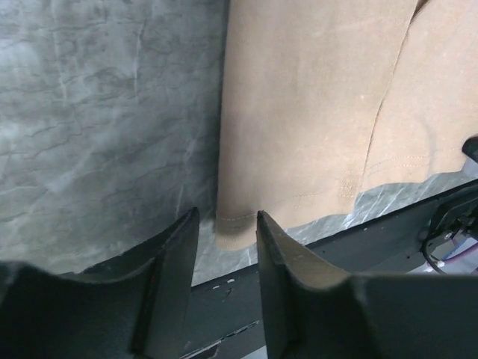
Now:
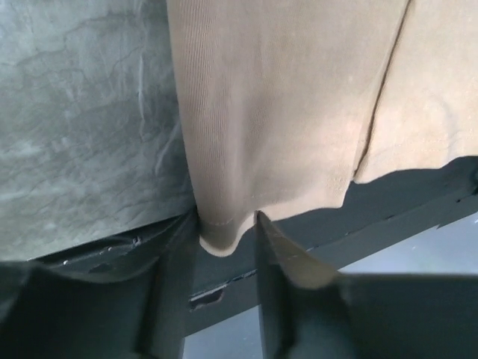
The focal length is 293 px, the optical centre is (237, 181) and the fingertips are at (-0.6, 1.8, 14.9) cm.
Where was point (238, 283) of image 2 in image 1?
[231, 340]
